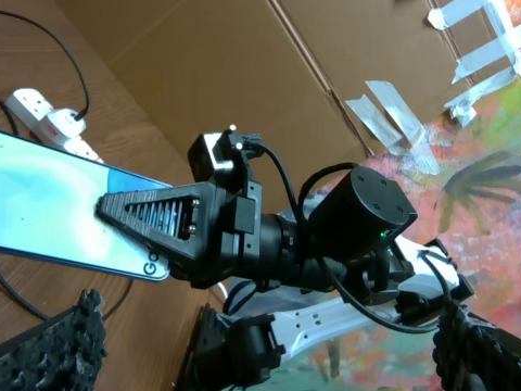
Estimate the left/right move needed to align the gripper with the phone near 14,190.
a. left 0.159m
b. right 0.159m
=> a
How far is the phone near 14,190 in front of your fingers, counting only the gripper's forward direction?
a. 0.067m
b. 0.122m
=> b
